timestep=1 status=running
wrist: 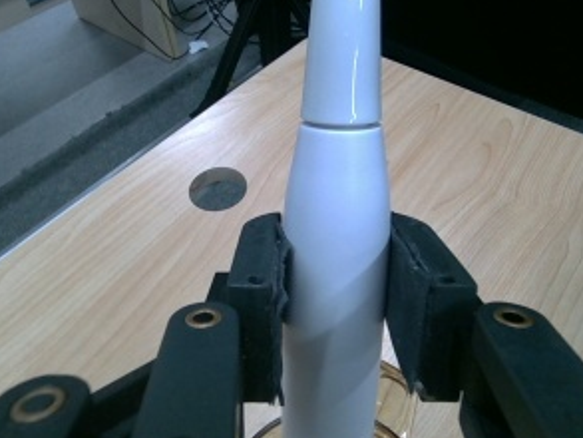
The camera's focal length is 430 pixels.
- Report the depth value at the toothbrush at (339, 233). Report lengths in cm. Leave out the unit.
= 9.0
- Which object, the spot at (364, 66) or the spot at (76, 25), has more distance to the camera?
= spot at (76, 25)
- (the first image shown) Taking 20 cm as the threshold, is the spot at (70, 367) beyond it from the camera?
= yep
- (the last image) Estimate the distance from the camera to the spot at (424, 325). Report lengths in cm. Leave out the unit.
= 7.7
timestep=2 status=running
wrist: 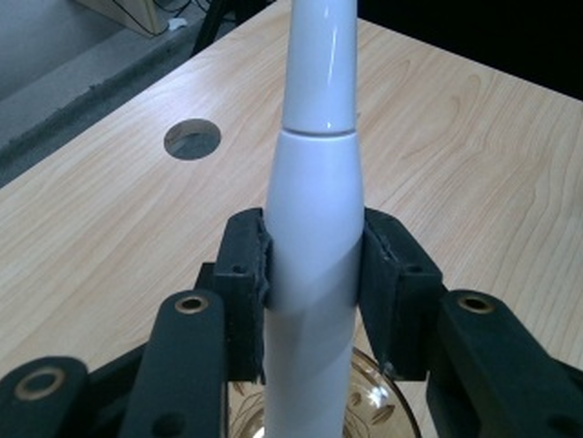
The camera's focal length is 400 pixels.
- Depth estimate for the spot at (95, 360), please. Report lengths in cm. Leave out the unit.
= 23.2
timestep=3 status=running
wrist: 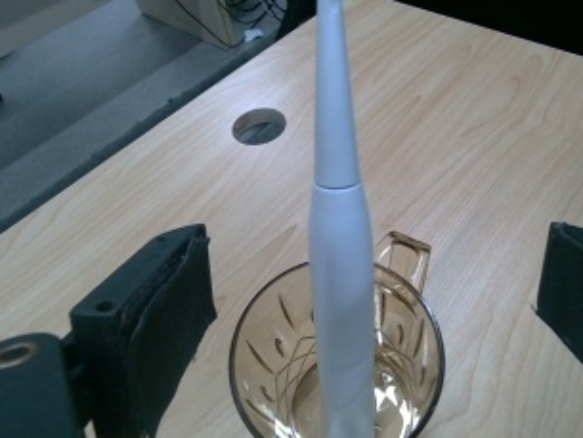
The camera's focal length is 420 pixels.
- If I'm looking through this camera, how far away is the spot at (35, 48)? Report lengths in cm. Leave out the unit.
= 181.1
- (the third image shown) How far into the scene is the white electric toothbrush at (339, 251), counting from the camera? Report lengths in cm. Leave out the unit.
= 13.8
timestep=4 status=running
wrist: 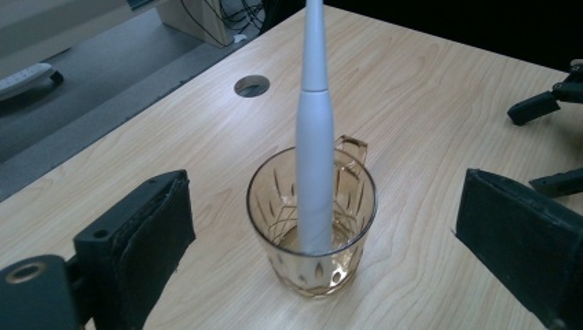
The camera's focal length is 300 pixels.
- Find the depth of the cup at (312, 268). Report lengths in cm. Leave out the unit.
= 16.9
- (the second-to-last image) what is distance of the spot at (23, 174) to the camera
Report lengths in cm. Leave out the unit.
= 134.7
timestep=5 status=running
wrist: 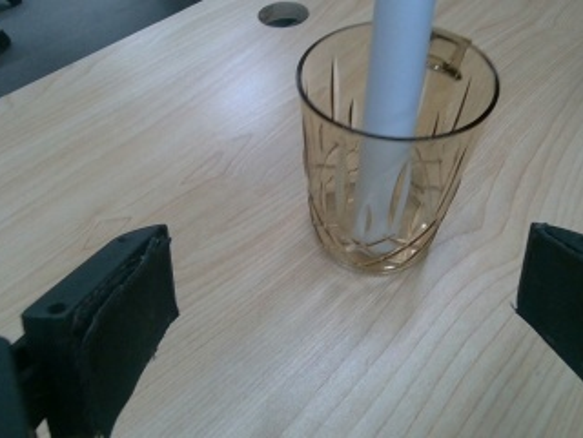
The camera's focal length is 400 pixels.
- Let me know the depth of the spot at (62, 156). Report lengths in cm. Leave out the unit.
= 28.2
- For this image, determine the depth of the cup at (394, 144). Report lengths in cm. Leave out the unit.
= 13.0
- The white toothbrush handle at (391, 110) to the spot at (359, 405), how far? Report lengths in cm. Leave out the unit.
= 13.1
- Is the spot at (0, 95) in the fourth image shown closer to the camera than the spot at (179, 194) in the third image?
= nope
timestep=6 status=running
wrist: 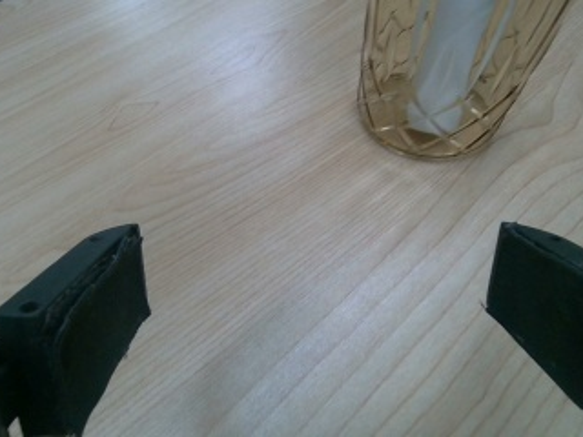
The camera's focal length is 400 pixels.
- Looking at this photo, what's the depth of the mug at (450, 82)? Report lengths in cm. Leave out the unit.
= 15.6
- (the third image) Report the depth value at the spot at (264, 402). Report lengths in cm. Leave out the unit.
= 17.1
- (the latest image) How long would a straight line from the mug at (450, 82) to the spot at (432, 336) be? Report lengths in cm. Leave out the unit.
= 9.7
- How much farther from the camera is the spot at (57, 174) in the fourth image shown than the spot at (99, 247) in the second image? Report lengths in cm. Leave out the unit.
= 6.2
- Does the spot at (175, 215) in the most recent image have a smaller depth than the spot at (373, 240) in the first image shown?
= nope
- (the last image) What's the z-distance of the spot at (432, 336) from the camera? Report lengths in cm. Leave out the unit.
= 14.8
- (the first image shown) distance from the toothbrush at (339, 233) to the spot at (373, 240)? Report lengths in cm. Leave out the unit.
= 0.8
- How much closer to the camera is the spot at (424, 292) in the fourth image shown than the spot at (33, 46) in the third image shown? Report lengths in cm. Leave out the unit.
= 159.1
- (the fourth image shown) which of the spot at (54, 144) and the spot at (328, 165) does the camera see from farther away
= spot at (54, 144)
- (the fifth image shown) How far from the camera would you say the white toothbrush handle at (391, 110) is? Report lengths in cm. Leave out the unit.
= 16.8
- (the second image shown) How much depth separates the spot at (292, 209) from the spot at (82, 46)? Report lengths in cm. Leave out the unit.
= 133.1
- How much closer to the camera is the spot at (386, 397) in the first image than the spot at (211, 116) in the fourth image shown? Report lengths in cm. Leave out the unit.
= 19.7
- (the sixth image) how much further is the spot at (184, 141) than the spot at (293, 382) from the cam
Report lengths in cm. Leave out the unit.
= 6.7
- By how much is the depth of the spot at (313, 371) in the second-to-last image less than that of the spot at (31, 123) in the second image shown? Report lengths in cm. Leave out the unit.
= 101.3
